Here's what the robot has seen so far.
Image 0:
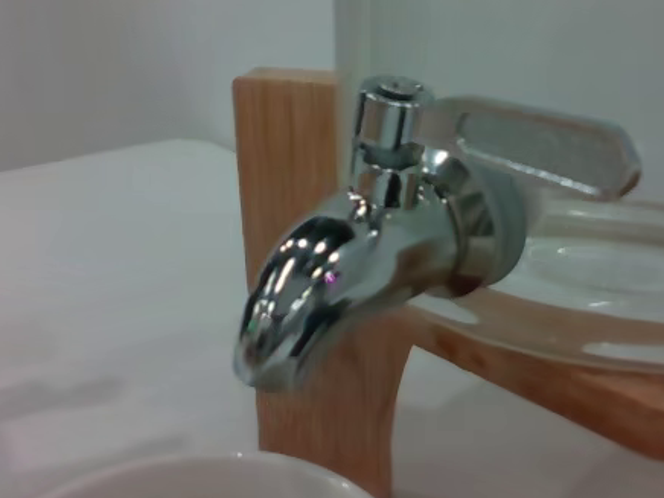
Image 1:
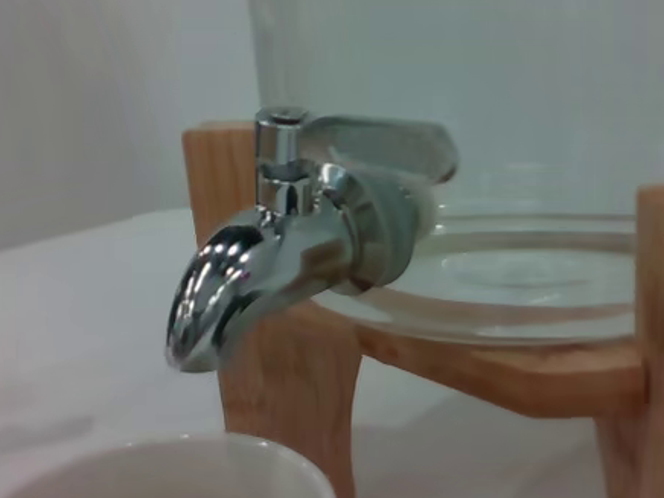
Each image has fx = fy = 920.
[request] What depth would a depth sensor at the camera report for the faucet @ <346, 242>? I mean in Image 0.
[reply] 16.8 centimetres
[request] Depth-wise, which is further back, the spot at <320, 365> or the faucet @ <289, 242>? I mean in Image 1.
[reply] The spot at <320, 365>
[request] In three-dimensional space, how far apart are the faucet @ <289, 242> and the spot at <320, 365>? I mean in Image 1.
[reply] 11.4 centimetres
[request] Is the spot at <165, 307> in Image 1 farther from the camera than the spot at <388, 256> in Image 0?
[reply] Yes
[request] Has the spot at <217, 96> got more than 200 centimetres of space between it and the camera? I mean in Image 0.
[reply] No
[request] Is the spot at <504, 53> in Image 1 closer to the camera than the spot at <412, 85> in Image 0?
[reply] No
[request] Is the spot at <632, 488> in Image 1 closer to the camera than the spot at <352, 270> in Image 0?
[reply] No
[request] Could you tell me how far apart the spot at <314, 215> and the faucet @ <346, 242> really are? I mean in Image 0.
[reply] 0.8 centimetres
